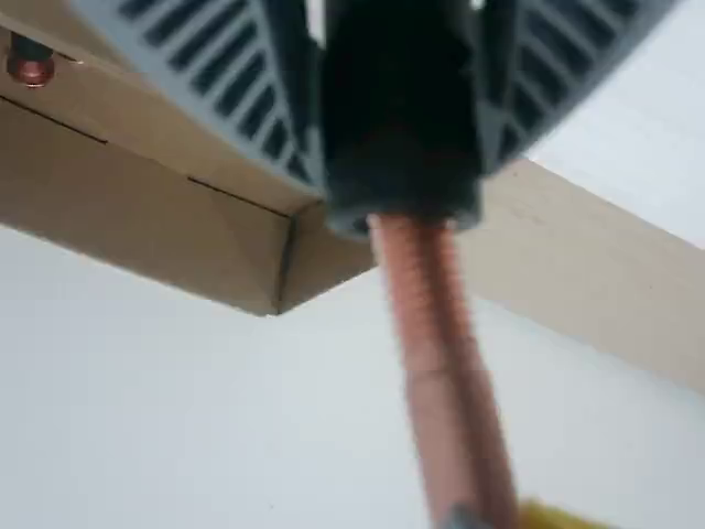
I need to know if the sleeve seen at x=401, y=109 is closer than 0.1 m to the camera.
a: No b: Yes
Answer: b: Yes
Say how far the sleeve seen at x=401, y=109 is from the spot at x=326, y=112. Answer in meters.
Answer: 0.014 m
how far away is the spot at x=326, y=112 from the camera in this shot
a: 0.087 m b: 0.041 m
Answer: a: 0.087 m
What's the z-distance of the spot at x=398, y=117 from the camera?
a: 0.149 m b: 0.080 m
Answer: b: 0.080 m
